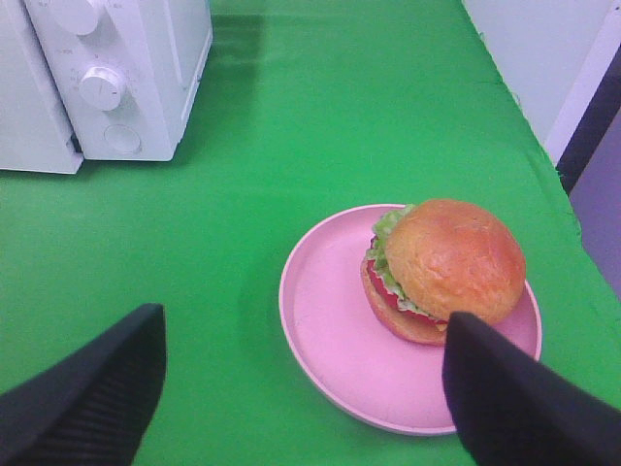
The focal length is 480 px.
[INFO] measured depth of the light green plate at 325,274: no light green plate in view
[INFO] pixel of the burger: 446,269
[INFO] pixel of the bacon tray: bacon tray not found
